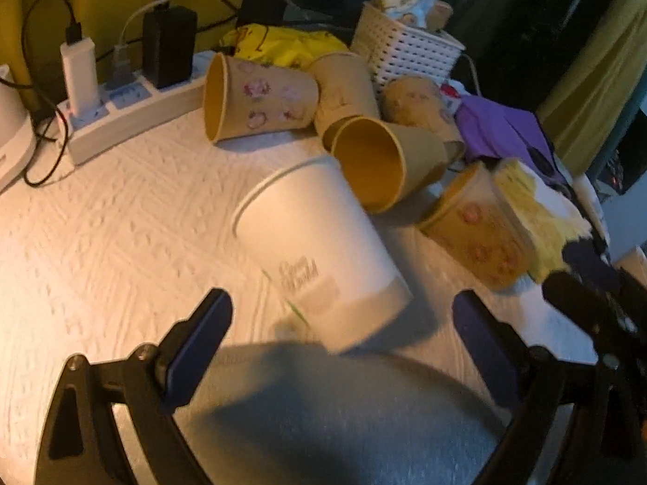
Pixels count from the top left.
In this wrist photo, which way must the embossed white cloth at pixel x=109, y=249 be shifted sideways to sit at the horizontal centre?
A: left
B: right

B

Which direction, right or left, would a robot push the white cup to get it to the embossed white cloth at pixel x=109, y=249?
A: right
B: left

B

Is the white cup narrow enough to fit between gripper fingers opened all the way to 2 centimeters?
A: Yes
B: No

B

